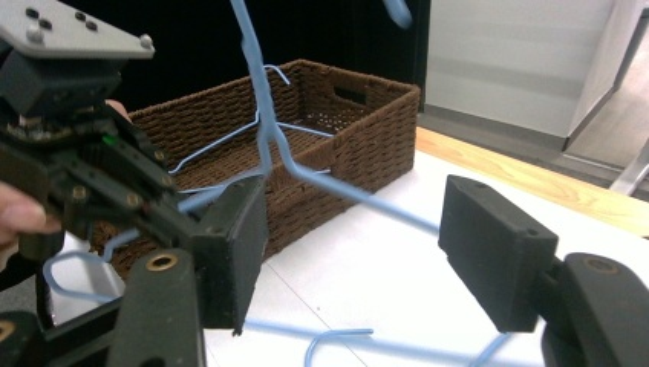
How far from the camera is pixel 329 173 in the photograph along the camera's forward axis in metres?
0.373

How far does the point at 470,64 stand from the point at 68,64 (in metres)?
1.829

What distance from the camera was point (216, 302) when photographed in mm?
74

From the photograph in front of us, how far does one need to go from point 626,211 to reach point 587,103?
4.897 ft

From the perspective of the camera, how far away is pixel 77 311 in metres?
0.340

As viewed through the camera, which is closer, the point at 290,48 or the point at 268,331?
the point at 268,331

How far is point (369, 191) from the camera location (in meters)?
0.435

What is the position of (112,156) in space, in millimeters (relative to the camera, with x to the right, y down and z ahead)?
(-126, -16, 198)

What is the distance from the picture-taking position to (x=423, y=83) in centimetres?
184.3

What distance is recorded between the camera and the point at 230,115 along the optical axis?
54.2 centimetres

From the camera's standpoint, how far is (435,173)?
1.526ft

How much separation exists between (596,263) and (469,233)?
2.9 centimetres

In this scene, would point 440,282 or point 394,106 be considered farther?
point 394,106

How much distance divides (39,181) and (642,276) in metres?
0.470

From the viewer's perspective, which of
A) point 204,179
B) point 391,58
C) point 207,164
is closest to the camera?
point 204,179

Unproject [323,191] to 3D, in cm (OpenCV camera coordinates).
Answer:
(0.1, 0.9, 38.6)

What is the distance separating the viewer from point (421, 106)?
6.402ft

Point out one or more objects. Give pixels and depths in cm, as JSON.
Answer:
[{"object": "brown wicker basket", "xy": [360, 144], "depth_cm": 38.4}]
